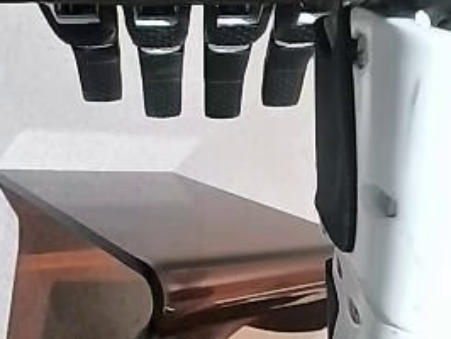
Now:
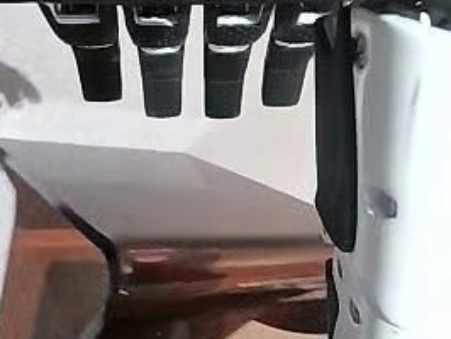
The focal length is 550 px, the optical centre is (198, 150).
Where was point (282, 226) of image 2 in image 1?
[280, 238]
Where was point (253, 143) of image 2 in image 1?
[231, 159]
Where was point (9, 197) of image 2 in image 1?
[12, 224]
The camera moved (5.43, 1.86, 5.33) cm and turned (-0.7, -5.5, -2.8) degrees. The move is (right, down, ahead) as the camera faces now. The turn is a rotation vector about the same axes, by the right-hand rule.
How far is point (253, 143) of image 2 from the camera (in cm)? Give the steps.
Match in image 1: (231, 159)
Lens distortion: small
Without the rotation = (231, 159) rotated by (0.7, 5.5, 2.8) degrees = (284, 155)
Disparity in x = 284 - 253 = 31 px
Pixels from centre = 284 - 198 = 86 px
Depth = (focal length · move right - pixels from centre · move ahead) / disparity = (550 · 5.43 - 86 · 5.33) / 31 = (2986.5 - 458.38) / 31 = 2528.12 / 31 = 81.6 cm
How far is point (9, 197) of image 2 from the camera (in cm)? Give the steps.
Match in image 1: (12, 224)
Lens distortion: small
Without the rotation = (12, 224) rotated by (0.7, 5.5, 2.8) degrees = (66, 208)
Disparity in x = 66 - 9 = 57 px
Pixels from centre = 66 - 198 = -132 px
Depth = (focal length · move right - pixels from centre · move ahead) / disparity = (550 · 5.43 - (-132) · 5.33) / 57 = (2986.5 - (-703.56)) / 57 = 3690.06 / 57 = 64.7 cm
